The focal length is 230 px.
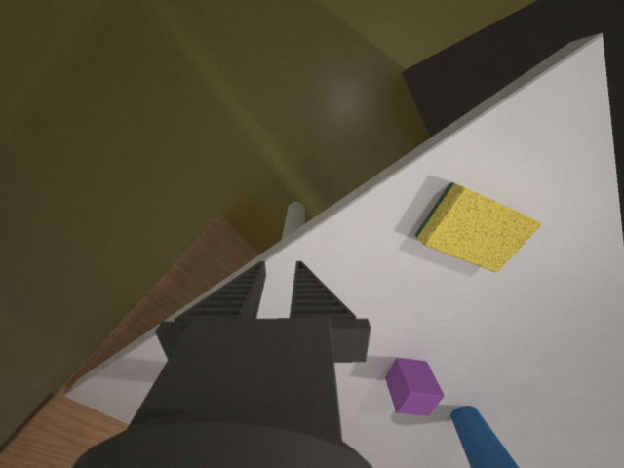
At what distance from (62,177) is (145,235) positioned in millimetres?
412

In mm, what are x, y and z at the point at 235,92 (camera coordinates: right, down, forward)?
(-311, -577, 915)

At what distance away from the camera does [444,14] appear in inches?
32.57

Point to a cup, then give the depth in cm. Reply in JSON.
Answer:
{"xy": [480, 440], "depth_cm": 39.7}

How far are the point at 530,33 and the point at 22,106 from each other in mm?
1662

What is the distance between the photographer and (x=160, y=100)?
92.1 cm

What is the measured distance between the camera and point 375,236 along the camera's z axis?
0.896ft

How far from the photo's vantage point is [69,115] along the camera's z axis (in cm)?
93.5

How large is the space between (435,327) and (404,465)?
0.488 meters

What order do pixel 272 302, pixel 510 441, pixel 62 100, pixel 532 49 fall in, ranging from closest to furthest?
pixel 272 302
pixel 532 49
pixel 510 441
pixel 62 100

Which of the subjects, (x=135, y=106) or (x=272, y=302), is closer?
(x=272, y=302)

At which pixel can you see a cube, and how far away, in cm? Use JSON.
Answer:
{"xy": [412, 387], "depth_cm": 33.3}

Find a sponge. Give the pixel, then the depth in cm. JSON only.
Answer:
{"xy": [475, 228], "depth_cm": 24.5}

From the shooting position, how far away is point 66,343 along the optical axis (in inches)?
59.94

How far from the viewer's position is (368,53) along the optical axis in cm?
87.2

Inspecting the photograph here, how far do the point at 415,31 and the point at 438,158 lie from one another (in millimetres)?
953

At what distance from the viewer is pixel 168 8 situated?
0.798 meters

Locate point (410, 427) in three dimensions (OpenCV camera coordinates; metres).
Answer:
(0.211, 0.412, 0.480)

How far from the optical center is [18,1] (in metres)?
0.779

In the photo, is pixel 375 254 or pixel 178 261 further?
pixel 178 261
